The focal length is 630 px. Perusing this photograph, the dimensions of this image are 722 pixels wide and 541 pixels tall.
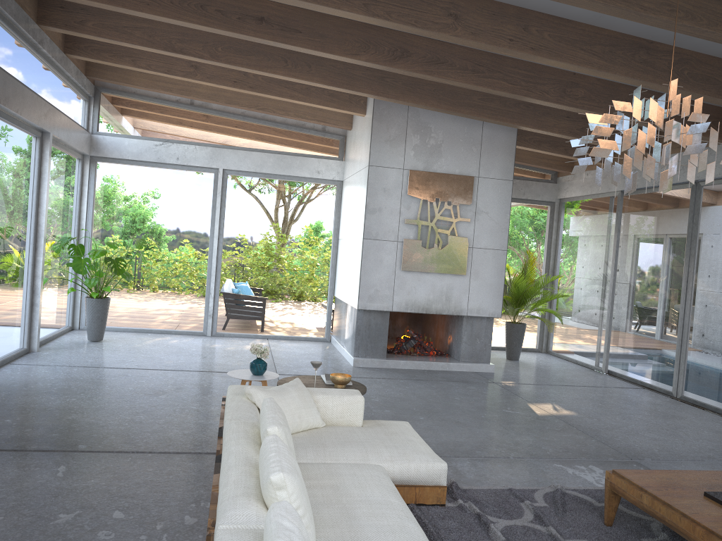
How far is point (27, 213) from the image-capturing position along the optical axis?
7360 mm

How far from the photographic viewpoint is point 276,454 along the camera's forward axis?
2.62 metres

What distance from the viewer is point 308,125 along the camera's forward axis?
10222 mm

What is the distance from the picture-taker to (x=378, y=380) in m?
7.55

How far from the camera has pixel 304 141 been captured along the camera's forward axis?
10.2 metres

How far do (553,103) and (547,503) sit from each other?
4405 millimetres

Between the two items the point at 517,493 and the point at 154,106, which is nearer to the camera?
the point at 517,493

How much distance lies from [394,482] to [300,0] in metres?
3.78

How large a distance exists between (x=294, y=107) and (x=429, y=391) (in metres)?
4.92

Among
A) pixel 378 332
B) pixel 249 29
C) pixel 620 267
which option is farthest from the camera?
pixel 620 267

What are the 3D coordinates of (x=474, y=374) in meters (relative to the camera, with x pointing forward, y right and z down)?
(8.46, 1.53, 1.41)

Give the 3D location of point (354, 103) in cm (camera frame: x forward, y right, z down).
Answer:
(866, -9, -232)

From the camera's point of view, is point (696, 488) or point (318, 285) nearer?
point (696, 488)

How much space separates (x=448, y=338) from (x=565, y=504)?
524 cm

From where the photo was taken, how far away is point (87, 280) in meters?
8.30

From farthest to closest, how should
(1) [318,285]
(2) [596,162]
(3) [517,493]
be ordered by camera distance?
(1) [318,285] > (3) [517,493] > (2) [596,162]

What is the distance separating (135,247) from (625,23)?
7.49 m

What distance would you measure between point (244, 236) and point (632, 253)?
5.92 metres

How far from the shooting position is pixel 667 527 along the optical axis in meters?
3.80

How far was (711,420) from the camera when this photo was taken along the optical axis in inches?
269

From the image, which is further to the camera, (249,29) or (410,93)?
(410,93)

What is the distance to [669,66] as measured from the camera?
226 inches

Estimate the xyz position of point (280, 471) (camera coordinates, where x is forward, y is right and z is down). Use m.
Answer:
(2.39, -0.31, 0.77)
